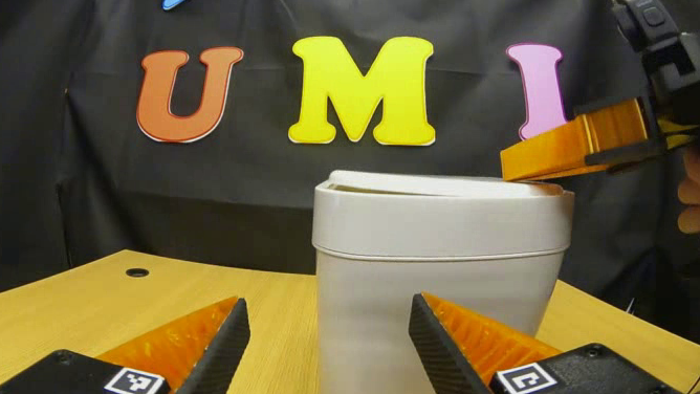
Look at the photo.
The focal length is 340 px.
I'd like to know the distance between the wooden counter @ (x=86, y=307) and point (x=323, y=70). (Unit: m)
Answer: 0.728
How much distance lies between point (x=217, y=86) and point (x=440, y=104), point to point, in m?
Answer: 0.526
Give the pixel coordinates of the garbage bin.
Answer: (x=379, y=330)
What's the depth of point (x=311, y=166) in this frame, in m?
Answer: 0.726
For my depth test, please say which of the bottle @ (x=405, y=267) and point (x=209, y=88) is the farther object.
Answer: Not in this picture.
